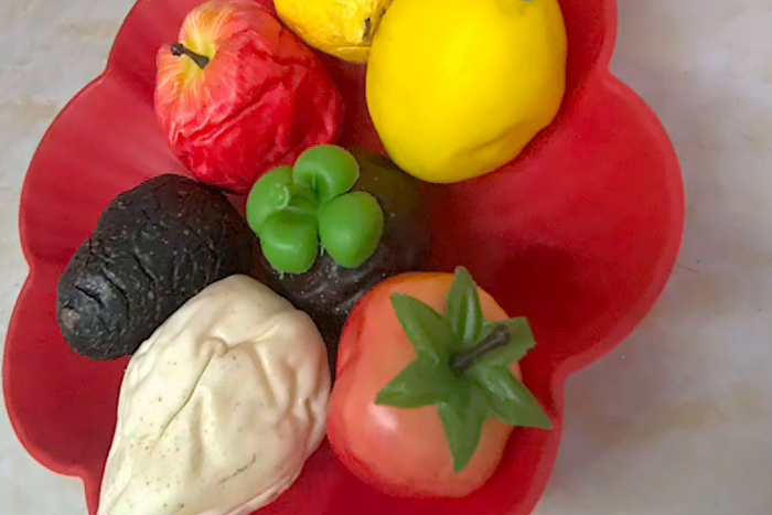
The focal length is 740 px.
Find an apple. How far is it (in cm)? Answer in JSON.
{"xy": [243, 89], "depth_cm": 27.0}
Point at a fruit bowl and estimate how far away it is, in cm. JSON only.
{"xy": [604, 244], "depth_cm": 22.5}
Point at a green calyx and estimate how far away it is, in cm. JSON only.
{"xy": [418, 394], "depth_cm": 19.1}
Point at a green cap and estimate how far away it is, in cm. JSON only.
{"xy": [317, 223], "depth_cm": 24.2}
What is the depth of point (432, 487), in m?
0.20
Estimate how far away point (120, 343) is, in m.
0.26
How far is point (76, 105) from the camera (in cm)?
33.3
